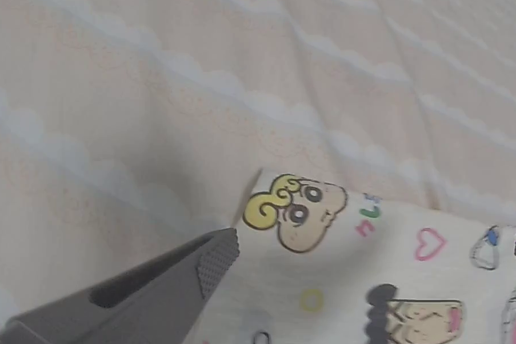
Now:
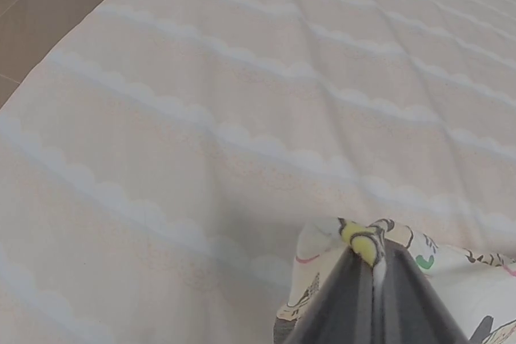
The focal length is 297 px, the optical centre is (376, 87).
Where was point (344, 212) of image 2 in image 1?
[306, 167]
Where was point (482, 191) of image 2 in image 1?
[450, 161]
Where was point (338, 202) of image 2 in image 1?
[300, 155]
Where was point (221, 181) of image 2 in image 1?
[162, 117]
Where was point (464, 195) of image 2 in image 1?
[433, 163]
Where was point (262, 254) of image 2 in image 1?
[206, 210]
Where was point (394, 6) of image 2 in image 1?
out of view
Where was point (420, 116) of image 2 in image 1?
[392, 76]
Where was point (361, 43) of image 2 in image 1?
out of view
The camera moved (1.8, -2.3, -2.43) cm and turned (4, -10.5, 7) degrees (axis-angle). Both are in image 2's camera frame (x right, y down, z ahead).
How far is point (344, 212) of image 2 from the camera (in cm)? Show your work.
Same point in image 1: (306, 167)
Lens distortion: too large to triangulate
Depth ≈ 18.6 cm
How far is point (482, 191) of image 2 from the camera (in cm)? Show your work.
Same point in image 1: (450, 161)
Lens distortion: too large to triangulate
Depth ≈ 23.4 cm
